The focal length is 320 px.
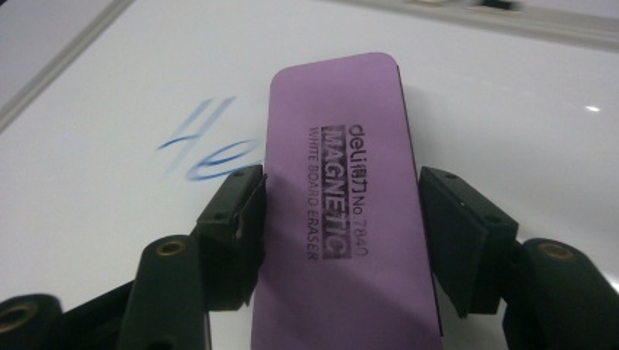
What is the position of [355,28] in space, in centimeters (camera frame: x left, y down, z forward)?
(-2.5, -7.9, 16.9)

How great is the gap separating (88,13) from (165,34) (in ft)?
0.359

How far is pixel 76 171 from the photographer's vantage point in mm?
172

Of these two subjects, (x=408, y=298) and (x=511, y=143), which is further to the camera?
(x=511, y=143)

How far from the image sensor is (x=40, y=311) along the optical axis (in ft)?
0.170

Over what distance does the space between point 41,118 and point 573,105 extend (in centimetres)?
28.4

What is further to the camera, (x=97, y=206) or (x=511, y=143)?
(x=97, y=206)

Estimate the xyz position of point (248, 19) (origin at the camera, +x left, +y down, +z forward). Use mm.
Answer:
(36, -96, 193)

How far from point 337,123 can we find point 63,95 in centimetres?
20.2

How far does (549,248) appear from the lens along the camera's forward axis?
65 millimetres

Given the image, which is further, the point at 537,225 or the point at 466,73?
the point at 466,73

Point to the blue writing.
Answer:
(203, 149)

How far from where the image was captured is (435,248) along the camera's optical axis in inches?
3.26

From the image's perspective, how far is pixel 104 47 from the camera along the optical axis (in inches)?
8.53

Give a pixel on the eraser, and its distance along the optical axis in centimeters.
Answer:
[339,203], 8.7 centimeters

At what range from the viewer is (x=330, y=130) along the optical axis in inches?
3.78

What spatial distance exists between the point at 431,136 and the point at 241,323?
0.340 ft

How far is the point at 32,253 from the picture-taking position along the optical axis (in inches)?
6.08

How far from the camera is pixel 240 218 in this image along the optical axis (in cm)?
7.3
